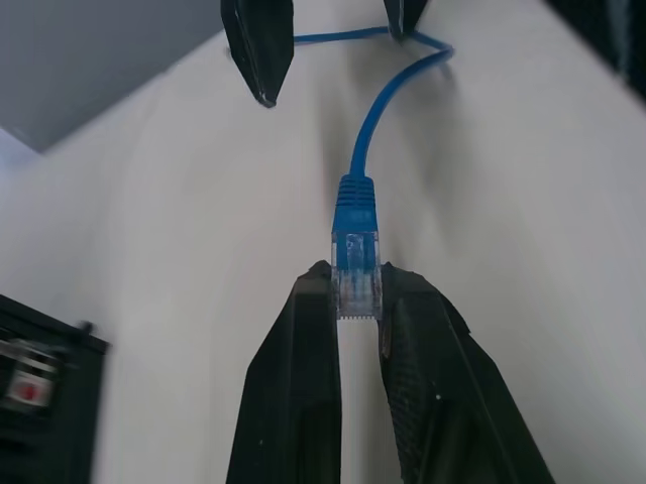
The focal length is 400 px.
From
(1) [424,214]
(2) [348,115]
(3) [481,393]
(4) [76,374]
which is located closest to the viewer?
(3) [481,393]

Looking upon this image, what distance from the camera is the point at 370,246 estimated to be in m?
0.089

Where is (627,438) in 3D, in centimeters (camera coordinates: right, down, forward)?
(7.5, 4.8, 9.8)

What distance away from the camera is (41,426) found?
0.177 meters

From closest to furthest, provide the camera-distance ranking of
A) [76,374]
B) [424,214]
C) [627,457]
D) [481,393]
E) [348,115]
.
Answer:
[481,393]
[627,457]
[424,214]
[76,374]
[348,115]

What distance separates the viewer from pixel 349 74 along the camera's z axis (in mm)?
265

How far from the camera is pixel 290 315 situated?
0.242 ft

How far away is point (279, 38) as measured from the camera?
12.5 centimetres

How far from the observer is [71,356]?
210 mm

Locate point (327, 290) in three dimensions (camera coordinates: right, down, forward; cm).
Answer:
(0.1, 1.0, 8.3)

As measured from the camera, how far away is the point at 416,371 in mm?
64

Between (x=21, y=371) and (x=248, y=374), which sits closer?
(x=248, y=374)

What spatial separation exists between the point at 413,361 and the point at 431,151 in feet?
0.475

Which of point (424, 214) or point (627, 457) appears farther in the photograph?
point (424, 214)

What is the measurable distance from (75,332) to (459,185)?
0.710 feet

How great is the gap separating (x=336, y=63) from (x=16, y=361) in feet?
0.837

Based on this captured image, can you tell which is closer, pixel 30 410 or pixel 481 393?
pixel 481 393

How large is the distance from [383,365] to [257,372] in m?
0.035

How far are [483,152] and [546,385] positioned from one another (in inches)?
4.00

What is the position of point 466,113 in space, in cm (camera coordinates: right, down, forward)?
(6.9, -6.4, 19.2)

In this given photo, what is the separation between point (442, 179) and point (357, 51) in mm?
142

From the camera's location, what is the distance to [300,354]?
0.065 m

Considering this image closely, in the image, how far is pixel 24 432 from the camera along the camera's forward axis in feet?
0.557
